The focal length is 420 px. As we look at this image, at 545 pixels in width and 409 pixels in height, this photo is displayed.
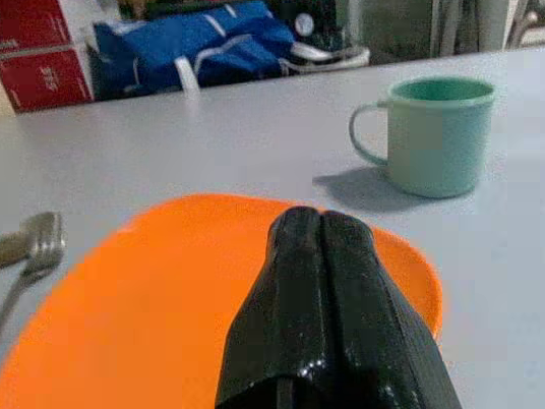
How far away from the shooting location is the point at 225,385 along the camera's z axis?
0.063 metres

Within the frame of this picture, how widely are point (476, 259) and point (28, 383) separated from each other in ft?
0.867

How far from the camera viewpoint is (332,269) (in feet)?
0.239

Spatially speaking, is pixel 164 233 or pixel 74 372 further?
pixel 164 233

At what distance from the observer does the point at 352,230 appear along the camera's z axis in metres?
0.086

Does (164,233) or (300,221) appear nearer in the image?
(300,221)

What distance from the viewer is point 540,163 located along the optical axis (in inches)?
14.19

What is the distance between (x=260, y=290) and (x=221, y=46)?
30.75 inches

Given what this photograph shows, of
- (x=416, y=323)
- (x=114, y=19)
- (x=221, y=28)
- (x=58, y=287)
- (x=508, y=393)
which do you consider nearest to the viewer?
(x=416, y=323)

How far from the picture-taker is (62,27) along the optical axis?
2.484 feet

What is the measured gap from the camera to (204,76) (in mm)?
781

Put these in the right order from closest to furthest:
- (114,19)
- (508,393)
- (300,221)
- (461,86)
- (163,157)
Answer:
(300,221), (508,393), (461,86), (163,157), (114,19)

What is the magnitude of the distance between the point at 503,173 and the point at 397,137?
0.345 ft

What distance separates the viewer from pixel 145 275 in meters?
0.285

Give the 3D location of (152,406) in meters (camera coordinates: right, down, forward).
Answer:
(-0.057, 0.097, 0.200)

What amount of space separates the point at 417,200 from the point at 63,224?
12.02 inches

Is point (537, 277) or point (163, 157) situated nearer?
point (537, 277)

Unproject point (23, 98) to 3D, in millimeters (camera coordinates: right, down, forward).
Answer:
(-480, -206, 806)

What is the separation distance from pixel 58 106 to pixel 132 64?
0.588 ft

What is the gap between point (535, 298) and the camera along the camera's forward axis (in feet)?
0.747

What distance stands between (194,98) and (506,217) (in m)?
0.559

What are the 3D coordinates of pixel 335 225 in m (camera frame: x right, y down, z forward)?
(0.013, 0.004, 0.088)

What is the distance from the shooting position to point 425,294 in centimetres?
22.9
